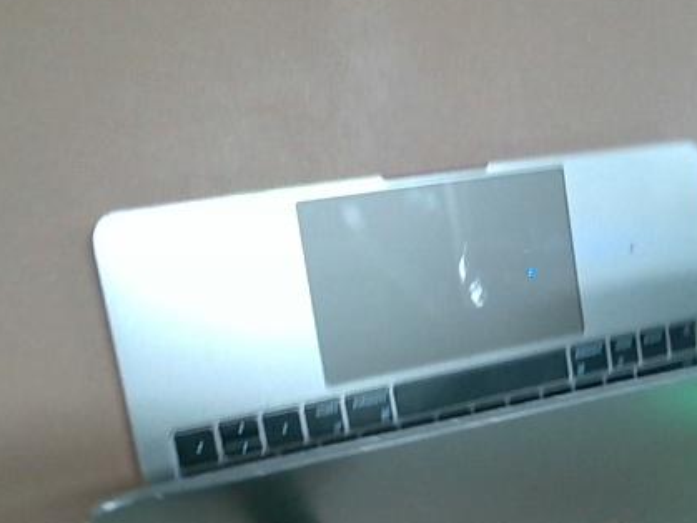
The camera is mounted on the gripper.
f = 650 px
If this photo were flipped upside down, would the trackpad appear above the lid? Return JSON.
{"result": "no"}
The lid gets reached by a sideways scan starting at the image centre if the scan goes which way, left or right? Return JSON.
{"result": "right"}
